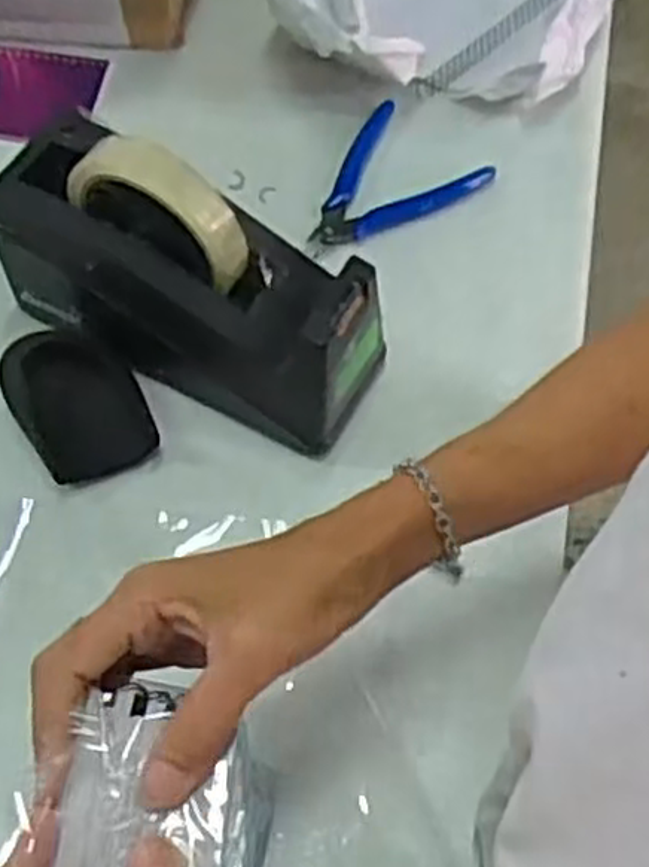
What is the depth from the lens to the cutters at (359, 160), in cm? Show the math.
Opposite edges: (396, 106), (307, 241)
Real span across the line of sight ≈ 9.7 cm
Apparent span = sqrt((396 - 307)^2 + (241 - 106)^2) = 162 px
Focal length ≈ 1040 px
Distance from the camera = focal length * real span / apparent span = 1040 * 9.7 / 162 = 62.3 cm
